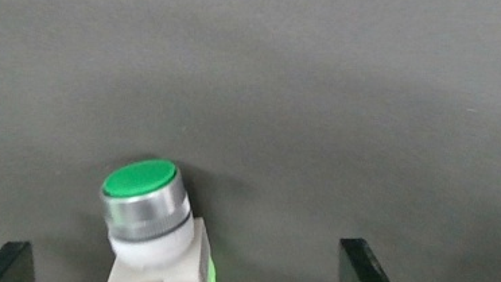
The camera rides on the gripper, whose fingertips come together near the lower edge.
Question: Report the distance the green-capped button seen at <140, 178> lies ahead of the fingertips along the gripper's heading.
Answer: 0.7 cm.

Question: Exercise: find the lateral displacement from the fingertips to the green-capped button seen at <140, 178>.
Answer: Left 1.6 cm.

